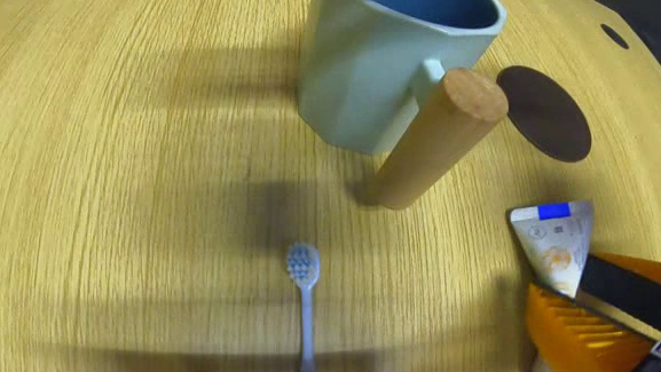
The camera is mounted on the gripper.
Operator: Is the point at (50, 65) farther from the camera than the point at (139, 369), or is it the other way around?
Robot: The point at (50, 65)
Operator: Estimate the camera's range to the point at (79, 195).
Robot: Approximately 0.161 m
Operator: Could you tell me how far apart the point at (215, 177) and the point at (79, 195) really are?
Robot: Approximately 0.076 m
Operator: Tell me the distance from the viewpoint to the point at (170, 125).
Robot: Approximately 0.188 m
